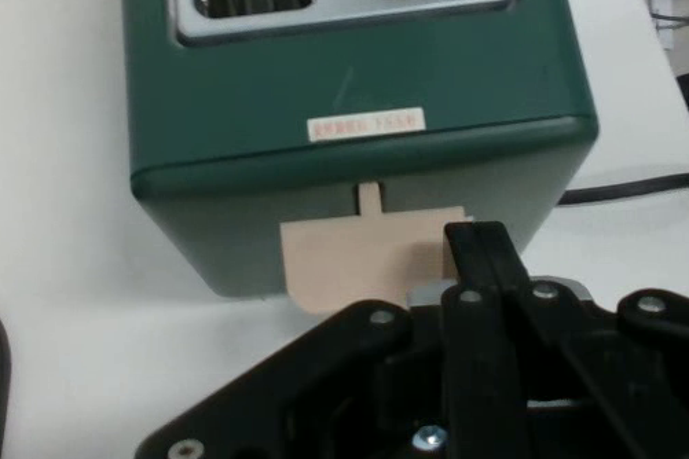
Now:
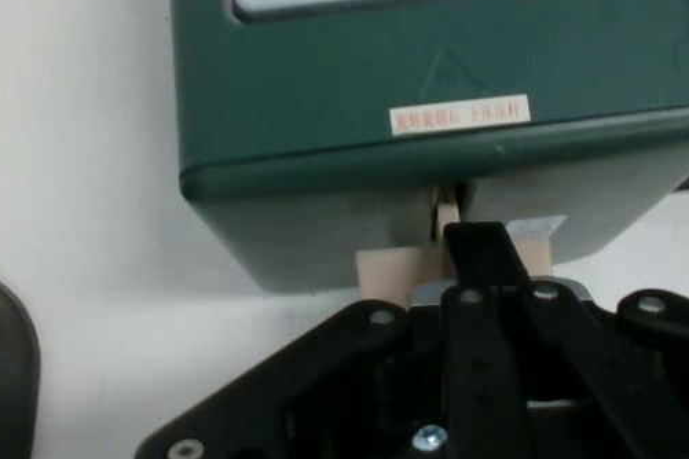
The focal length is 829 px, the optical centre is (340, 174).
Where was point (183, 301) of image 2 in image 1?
[143, 306]
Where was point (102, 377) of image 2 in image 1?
[66, 376]
